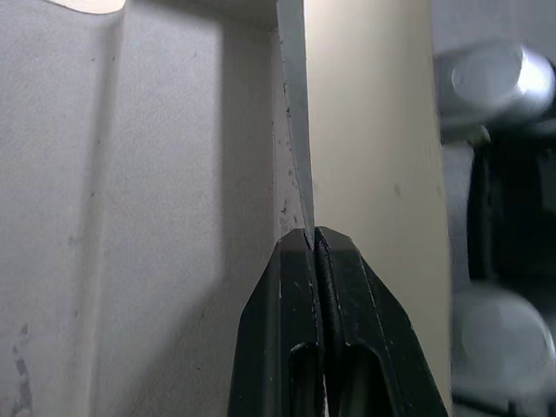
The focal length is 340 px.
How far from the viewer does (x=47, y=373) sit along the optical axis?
0.316 feet

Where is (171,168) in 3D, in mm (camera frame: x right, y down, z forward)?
(-37, -15, 119)

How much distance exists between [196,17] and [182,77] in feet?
0.10

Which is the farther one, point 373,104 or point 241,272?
point 373,104

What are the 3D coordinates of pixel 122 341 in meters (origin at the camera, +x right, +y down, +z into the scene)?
(-0.046, 0.039, 0.101)

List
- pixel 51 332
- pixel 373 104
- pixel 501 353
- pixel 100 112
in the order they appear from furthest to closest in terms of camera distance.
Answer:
pixel 501 353
pixel 373 104
pixel 100 112
pixel 51 332

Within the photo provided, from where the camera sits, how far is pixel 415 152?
0.15 meters

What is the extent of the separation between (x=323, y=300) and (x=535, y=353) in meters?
0.26

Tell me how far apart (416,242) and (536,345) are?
7.59 inches

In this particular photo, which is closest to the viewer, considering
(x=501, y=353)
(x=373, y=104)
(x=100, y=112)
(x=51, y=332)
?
(x=51, y=332)

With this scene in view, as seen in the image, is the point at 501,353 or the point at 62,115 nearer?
the point at 62,115

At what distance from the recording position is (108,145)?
117 millimetres

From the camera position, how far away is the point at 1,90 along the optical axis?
0.12 meters

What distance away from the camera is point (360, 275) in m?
0.07

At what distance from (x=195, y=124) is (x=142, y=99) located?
21 mm

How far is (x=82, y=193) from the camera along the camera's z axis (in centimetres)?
11.0

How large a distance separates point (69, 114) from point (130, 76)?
2.5 centimetres

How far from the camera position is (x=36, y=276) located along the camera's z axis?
10.2cm

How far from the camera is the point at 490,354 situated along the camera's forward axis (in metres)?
0.27

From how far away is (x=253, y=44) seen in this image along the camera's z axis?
0.462 feet

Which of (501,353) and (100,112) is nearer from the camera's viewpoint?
(100,112)

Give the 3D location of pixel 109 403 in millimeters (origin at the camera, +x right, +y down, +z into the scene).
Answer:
(-48, 55, 96)

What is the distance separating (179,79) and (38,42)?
0.05 m
